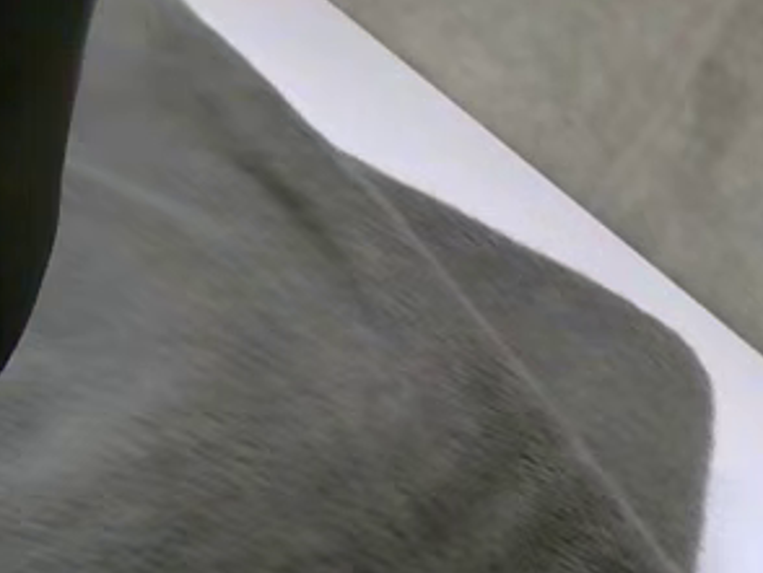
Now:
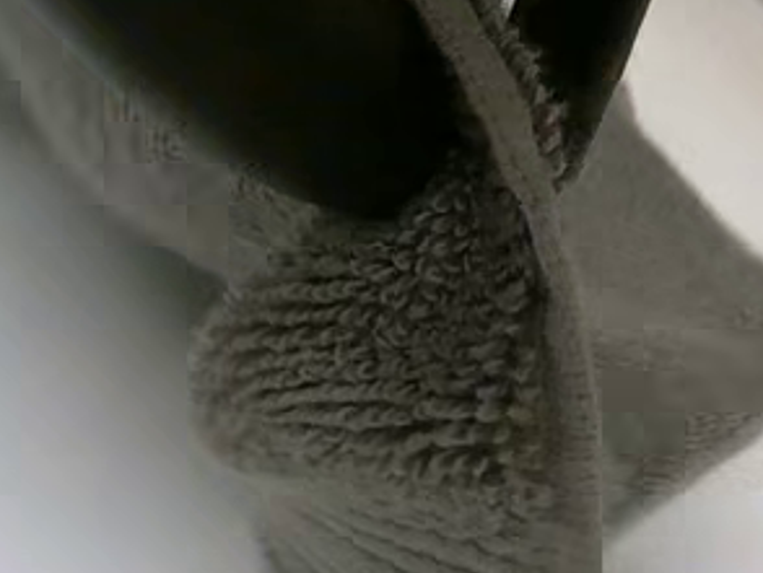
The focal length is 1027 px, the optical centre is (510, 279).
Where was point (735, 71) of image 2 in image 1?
[361, 133]
